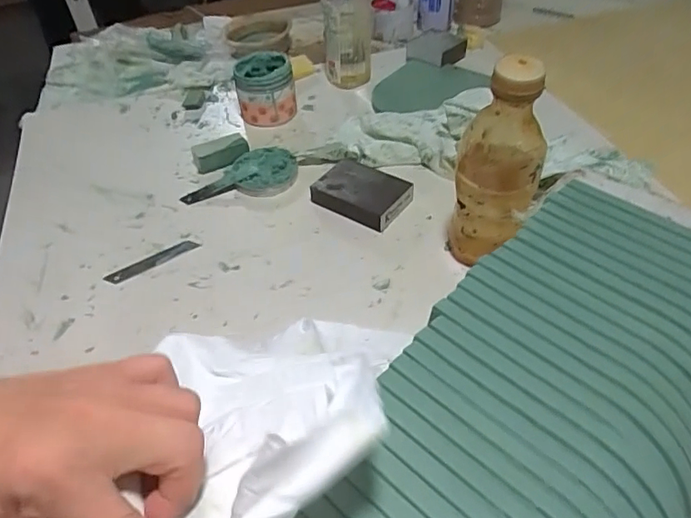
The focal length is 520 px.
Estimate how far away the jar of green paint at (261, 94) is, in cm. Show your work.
Endpoints: (265, 51), (265, 127)
True size ≈ 10.8 cm
Size in pixels = 127 - 51 = 76 px
Depth = focal length * true size / size in pixels = 520 * 10.8 / 76 = 73.9 cm
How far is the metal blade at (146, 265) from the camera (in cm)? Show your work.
Endpoints: (107, 282), (195, 242)
True size ≈ 10.6 cm
Size in pixels = sqrt((195 - 107)^2 + (282 - 242)^2) = 97 px
Depth = focal length * true size / size in pixels = 520 * 10.6 / 97 = 56.8 cm
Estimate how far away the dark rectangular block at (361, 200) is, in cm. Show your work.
Endpoints: (322, 175), (402, 211)
True size ≈ 10.2 cm
Size in pixels = sqrt((402 - 322)^2 + (211 - 175)^2) = 88 px
Depth = focal length * true size / size in pixels = 520 * 10.2 / 88 = 60.3 cm
